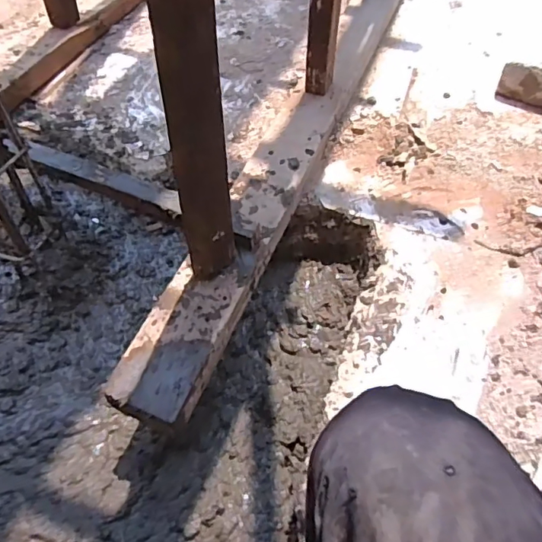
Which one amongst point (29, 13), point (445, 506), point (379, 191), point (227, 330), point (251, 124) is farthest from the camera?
point (29, 13)

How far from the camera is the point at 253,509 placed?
0.81 meters

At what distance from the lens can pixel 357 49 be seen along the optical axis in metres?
1.23

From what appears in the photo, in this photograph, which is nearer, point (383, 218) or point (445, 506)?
point (445, 506)

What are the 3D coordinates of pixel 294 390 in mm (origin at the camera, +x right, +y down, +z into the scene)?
(40, 202, 948)

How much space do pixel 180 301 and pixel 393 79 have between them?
80.7cm

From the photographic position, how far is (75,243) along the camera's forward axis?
1.04m

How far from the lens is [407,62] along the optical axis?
1296mm

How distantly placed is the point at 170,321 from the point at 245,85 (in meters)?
0.70

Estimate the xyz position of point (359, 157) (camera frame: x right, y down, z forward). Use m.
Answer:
(0.184, -0.239, 1.076)

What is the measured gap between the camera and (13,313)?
966mm

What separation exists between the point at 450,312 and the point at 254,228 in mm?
344

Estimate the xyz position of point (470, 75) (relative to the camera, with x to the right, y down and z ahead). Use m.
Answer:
(0.487, -0.482, 1.251)

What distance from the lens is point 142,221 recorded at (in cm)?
111.6

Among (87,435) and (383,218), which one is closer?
(87,435)

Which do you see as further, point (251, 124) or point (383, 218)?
point (251, 124)

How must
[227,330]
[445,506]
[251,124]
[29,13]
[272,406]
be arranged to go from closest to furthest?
[445,506], [227,330], [272,406], [251,124], [29,13]

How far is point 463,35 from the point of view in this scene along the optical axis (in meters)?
1.38

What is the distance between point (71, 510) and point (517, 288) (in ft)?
2.55

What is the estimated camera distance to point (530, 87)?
1136 millimetres

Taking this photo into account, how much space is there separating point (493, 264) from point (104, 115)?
0.88 meters

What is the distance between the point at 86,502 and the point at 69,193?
60.4cm

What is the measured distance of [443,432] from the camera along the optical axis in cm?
29.4
